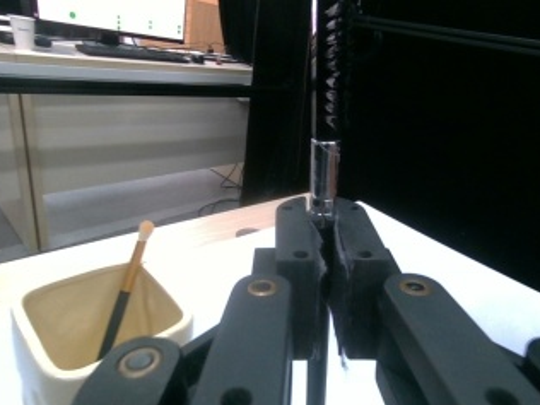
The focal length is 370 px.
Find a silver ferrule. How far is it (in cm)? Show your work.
Location: (325, 149)
Edge pixels: (323, 226), (325, 142)
Span in pixels = √((325 - 323)² + (226 - 142)²) = 84 px
True span ≈ 2.1 cm
Depth = focal length × true span / span in pixels = 370 × 2.1 / 84 = 9.2 cm
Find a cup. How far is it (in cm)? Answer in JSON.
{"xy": [21, 23], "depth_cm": 118.8}
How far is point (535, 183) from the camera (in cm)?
102.0
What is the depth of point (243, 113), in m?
1.879
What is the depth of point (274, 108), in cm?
144.8
